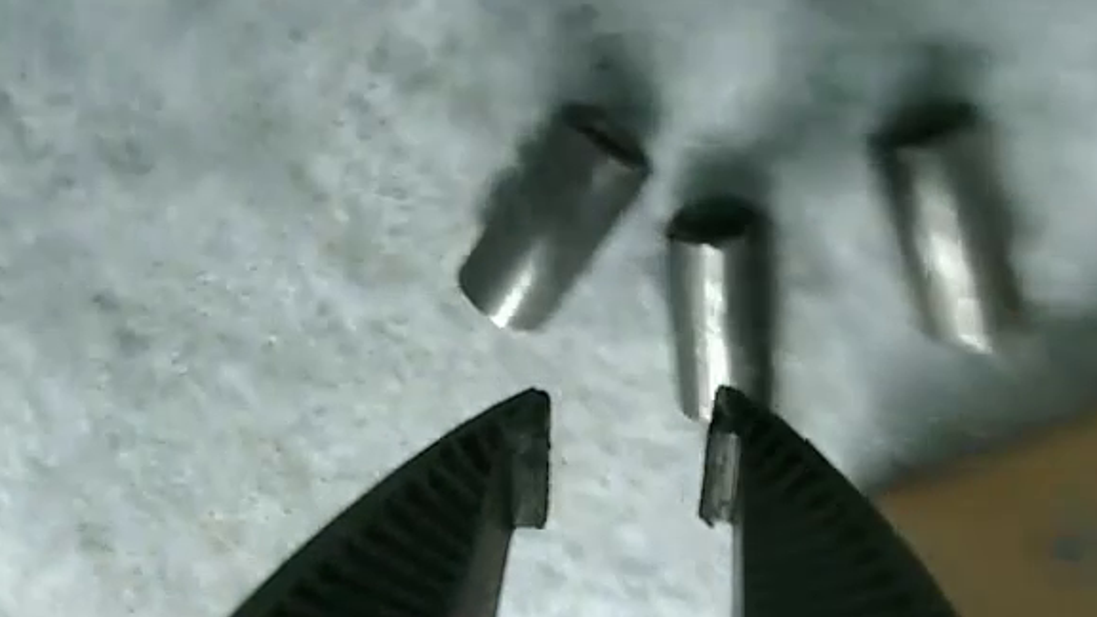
### What's your best estimate of how long the dark metal sleeve at 581,178 is (cm)? A rough figure will do. Leave out the unit.
4

